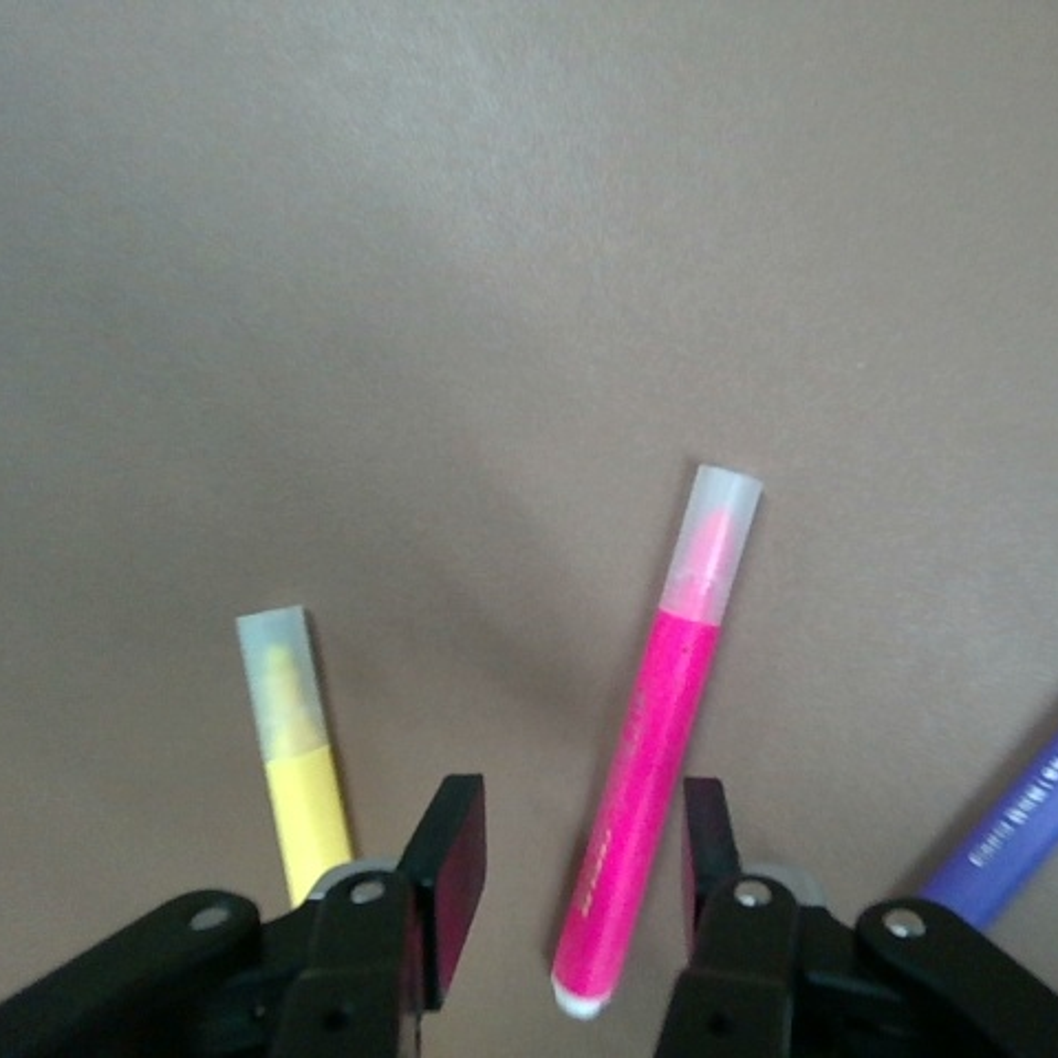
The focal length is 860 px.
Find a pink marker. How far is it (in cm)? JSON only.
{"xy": [651, 772], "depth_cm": 19.7}
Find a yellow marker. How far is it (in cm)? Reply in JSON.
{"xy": [300, 752], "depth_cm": 20.3}
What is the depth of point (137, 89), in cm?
21.1
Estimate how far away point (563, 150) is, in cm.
20.4
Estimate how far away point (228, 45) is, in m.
0.21
